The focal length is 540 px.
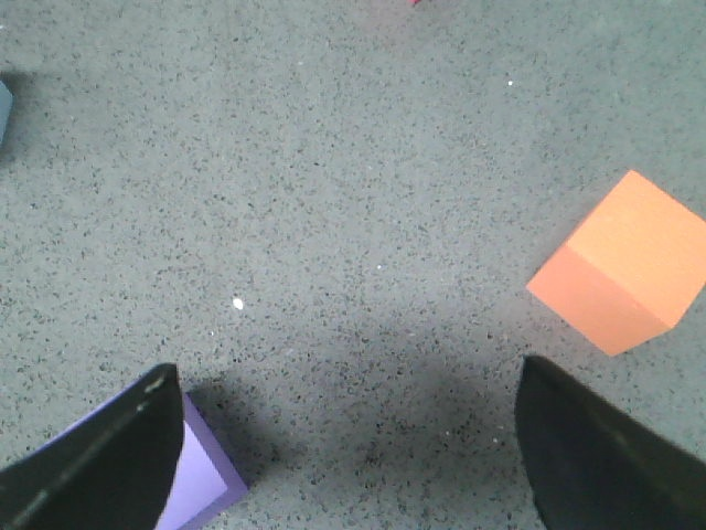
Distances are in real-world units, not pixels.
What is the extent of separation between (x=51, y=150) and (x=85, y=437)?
1.015 ft

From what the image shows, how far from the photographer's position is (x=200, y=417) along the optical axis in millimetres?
277

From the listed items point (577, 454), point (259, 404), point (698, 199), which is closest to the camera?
point (577, 454)

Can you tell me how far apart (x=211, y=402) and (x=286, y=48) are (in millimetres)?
243

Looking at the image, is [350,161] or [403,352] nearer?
[403,352]

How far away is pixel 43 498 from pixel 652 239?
0.273 metres

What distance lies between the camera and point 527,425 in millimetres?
109

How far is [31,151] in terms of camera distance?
13.39 inches

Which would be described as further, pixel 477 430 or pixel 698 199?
pixel 698 199

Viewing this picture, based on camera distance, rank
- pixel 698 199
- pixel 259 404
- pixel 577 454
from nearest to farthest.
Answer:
pixel 577 454 < pixel 259 404 < pixel 698 199

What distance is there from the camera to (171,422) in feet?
0.348

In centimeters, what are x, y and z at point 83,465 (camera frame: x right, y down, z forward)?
(-3.7, 3.0, 7.6)

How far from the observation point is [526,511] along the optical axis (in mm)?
273

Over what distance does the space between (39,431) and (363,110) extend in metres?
0.263

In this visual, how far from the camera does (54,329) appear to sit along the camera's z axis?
0.297 meters

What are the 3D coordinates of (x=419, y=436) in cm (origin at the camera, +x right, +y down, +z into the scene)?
(3.7, 9.6, 28.4)

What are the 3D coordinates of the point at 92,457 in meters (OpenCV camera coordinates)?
(-0.037, 0.029, 0.078)

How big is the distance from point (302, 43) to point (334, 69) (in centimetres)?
3.1

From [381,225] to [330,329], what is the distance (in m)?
0.072

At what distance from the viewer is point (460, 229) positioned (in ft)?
1.092

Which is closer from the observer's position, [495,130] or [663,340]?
[663,340]

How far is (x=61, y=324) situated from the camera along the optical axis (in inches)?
11.76

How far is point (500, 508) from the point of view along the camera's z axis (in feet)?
0.894
